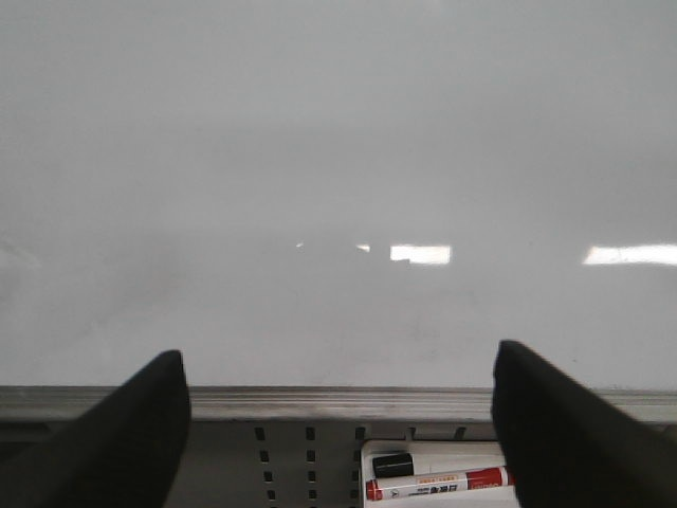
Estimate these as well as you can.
Seen from the wrist camera, the marker near (x=382, y=489) is offset from the fingertips by 32 mm to the right.
Along the gripper's pointing direction, the marker near (x=382, y=489) lies ahead of the fingertips by 206 mm.
